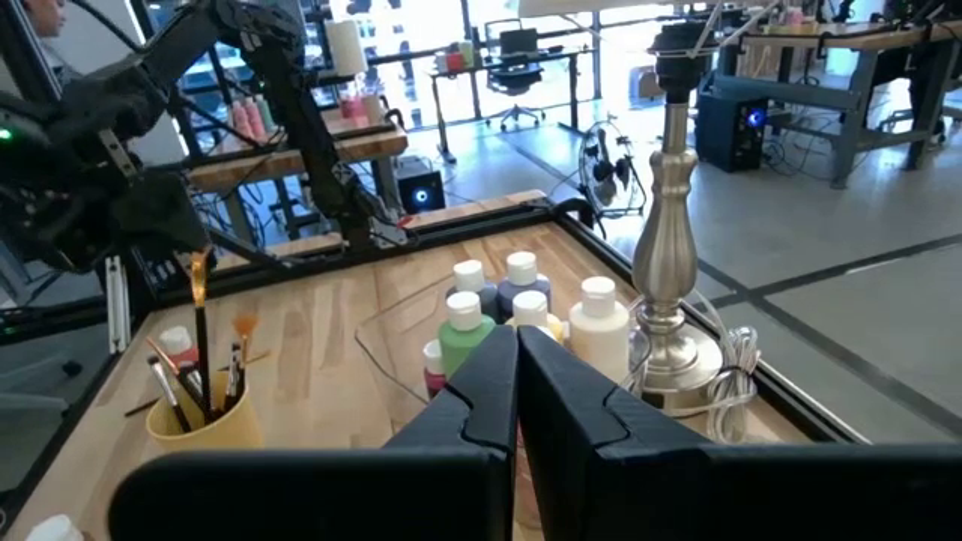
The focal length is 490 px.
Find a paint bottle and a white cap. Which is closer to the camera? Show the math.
Paint bottle: at (522, 280), depth ≈ 44.4 cm
White cap: at (466, 320), depth ≈ 39.2 cm
Depths: 39.2 < 44.4
Answer: white cap
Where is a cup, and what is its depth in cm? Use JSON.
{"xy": [232, 433], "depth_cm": 40.9}
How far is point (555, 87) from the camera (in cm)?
464.0
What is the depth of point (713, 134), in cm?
330.0
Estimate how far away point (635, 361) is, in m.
0.495
